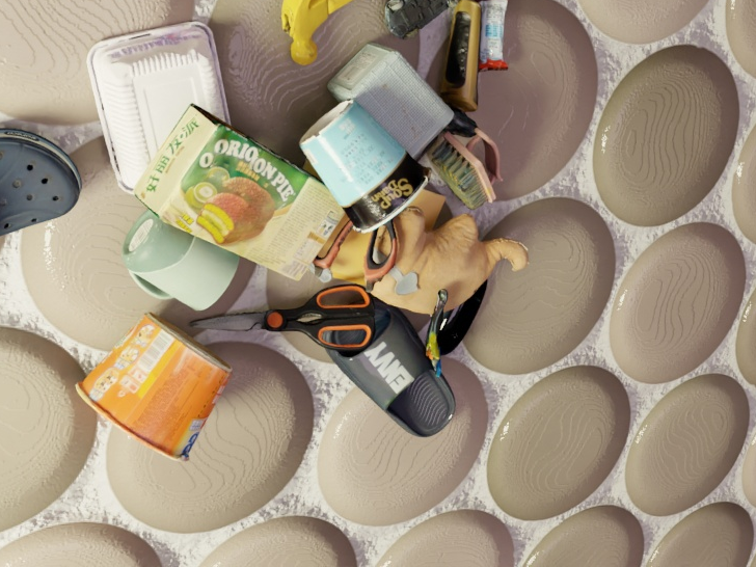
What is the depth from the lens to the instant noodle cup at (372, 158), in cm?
104.4
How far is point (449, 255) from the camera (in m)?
1.17
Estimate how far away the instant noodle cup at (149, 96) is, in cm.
101.3
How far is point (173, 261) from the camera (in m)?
1.02
